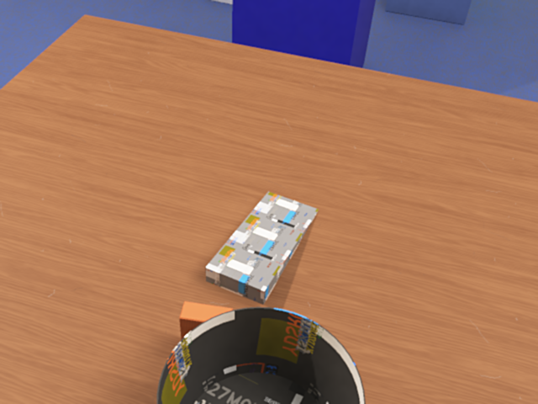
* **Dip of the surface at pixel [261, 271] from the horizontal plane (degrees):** 8
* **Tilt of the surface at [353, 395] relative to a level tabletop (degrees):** 85
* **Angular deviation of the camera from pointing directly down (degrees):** 46
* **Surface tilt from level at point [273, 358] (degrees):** 80
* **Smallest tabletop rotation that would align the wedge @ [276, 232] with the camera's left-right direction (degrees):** 65
